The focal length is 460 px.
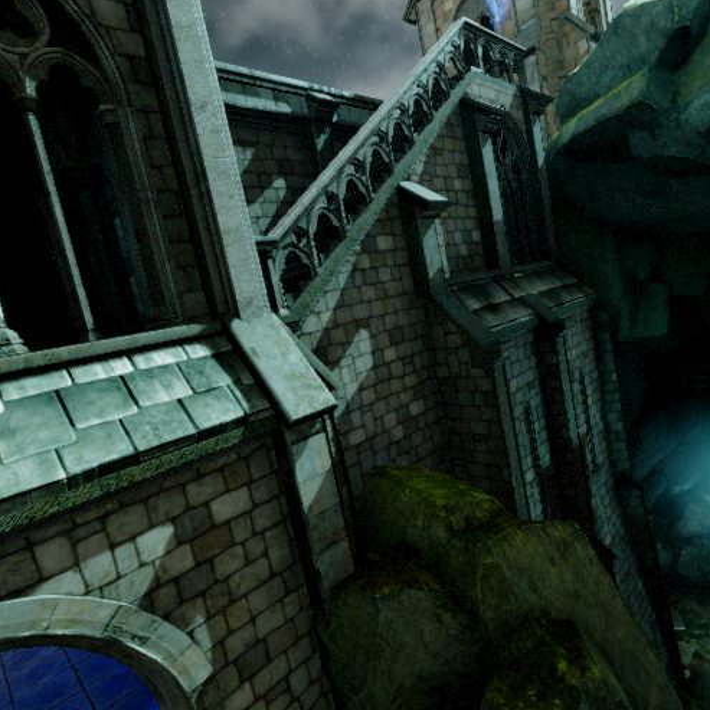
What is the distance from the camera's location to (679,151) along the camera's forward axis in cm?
979

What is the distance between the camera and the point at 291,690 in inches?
238

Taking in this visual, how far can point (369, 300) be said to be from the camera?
30.9ft

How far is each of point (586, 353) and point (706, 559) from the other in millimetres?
13438

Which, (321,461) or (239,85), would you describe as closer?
(321,461)

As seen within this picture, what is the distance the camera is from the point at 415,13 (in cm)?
2110

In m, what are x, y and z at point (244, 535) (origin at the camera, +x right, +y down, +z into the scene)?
(-1.38, 2.25, 5.76)

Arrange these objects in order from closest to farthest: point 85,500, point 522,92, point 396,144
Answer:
point 85,500
point 396,144
point 522,92

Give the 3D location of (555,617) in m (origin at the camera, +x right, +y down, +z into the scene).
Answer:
(2.43, 3.17, 5.45)

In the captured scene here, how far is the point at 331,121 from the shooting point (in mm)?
11928

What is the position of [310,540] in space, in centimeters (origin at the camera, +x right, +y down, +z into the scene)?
(-57, 242, 598)

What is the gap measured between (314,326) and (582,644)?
6.06 meters

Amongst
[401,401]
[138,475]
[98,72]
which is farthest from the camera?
[401,401]

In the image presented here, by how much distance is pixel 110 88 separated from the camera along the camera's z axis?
5.74 metres

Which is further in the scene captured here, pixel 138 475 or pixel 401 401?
pixel 401 401

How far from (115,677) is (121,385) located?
373 inches

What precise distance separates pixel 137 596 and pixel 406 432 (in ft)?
20.1

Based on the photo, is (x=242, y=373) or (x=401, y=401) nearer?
(x=242, y=373)

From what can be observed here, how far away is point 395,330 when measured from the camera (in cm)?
989

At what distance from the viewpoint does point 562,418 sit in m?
11.8

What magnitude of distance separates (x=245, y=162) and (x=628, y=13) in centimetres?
878

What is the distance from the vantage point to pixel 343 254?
8.77 metres

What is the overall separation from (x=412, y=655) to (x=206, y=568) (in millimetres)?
2697
